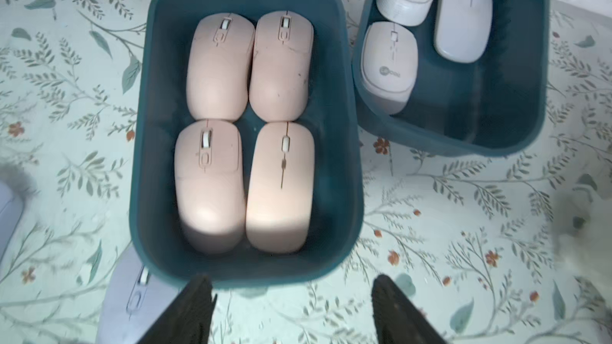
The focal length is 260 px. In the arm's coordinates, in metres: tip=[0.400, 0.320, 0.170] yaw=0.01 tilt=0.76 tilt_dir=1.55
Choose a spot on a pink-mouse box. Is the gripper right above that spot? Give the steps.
Pink-mouse box: at (149, 117)
Where the gripper would land: (288, 254)
Gap right in the picture ≈ -0.114 m
Gap up in the picture ≈ 0.100 m
Picture right, in the arm's axes = (cos(yaw), sin(yaw)) = (cos(0.01), sin(0.01)) = (1.000, 0.010)
Picture up, in the arm's axes = (-sin(yaw), cos(yaw)) = (-0.010, 1.000)
Move = gap right * picture right + gap up * picture up = -0.114 * (1.000, 0.010) + 0.100 * (-0.010, 1.000) = (-0.115, 0.099) m
Target = tip + move = (0.400, 0.320) + (-0.115, 0.099) = (0.285, 0.419) m
Length of the move = sqrt((-0.115)^2 + 0.099^2) = 0.152 m
Lined up (within 0.02 m)? 0.152 >= 0.02, so no
